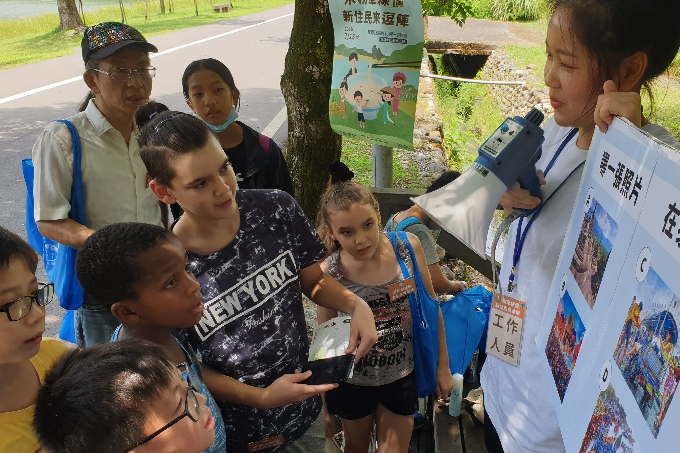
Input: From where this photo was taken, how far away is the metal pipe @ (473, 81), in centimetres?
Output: Roughly 416.2 cm from the viewpoint.
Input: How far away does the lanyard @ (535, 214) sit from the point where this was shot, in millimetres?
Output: It's 1538 mm away.
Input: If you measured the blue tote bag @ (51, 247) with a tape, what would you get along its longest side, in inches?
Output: Looks like 24.5 in.
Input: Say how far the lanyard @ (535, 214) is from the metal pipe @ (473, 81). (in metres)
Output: My estimate is 2.836 m.
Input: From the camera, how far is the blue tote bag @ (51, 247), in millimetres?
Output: Looks like 2077 mm.
